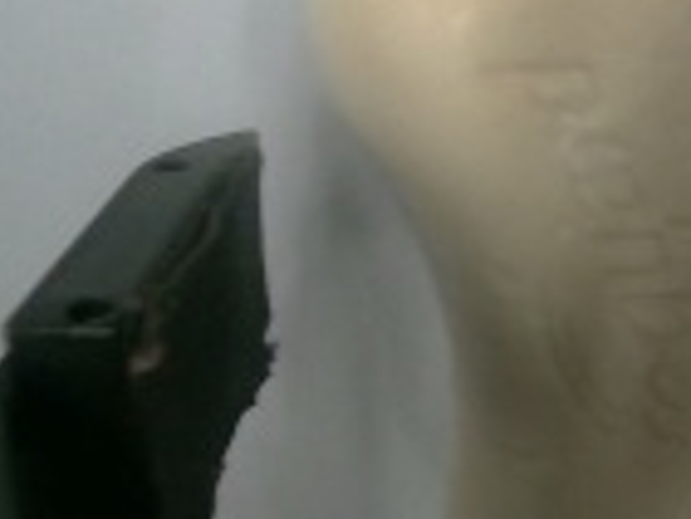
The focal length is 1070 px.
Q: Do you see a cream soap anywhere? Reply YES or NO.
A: YES
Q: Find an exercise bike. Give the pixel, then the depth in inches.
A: I don't see an exercise bike.
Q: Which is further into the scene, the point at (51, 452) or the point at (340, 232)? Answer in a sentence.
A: The point at (340, 232) is the farther one.
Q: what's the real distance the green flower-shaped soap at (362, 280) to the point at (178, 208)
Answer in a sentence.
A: This photo doesn't show any green flower-shaped soap.
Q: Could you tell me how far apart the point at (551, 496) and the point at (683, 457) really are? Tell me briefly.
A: About 0.6 inches, straight-line.
